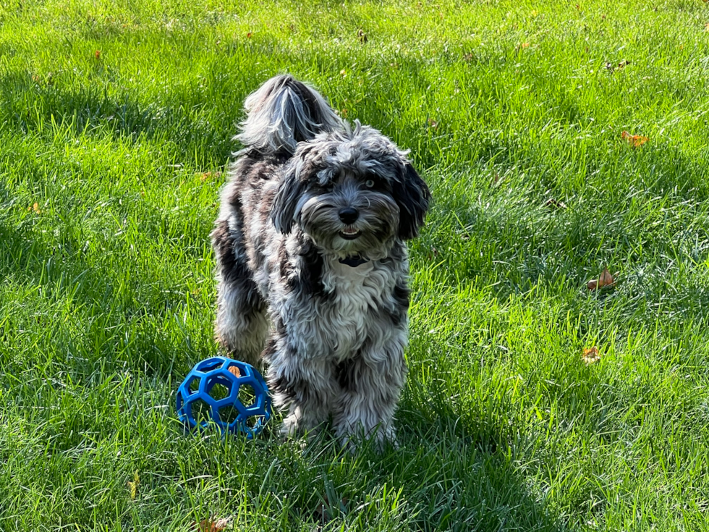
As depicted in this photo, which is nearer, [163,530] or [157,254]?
[163,530]

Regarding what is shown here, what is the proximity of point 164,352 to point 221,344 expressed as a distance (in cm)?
33

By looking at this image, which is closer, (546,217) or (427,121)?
(546,217)

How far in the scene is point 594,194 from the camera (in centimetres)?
541

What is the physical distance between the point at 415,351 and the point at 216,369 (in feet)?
3.64

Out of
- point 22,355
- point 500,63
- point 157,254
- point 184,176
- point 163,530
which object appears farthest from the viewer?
point 500,63

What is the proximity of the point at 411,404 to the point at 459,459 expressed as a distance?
53 centimetres

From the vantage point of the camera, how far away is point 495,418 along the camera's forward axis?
366 centimetres

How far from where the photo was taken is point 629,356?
3988 mm

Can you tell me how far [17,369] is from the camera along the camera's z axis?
12.3 ft

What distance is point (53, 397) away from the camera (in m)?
3.46

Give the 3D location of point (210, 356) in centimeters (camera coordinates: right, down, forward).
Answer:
(-77, 49, 413)

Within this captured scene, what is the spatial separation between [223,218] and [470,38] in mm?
5020

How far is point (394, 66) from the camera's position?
24.4 ft

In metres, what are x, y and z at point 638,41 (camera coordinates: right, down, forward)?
(2.95, -2.33, 7.96)

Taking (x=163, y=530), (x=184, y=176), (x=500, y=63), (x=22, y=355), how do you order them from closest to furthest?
1. (x=163, y=530)
2. (x=22, y=355)
3. (x=184, y=176)
4. (x=500, y=63)

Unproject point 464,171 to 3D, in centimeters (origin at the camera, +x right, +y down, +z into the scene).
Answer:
(82, -70, 572)

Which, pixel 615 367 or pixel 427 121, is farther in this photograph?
pixel 427 121

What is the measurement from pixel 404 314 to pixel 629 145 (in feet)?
10.6

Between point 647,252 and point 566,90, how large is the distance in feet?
6.96

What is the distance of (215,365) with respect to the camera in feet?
12.3

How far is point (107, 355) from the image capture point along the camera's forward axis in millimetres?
3922

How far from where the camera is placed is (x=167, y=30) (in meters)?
8.94
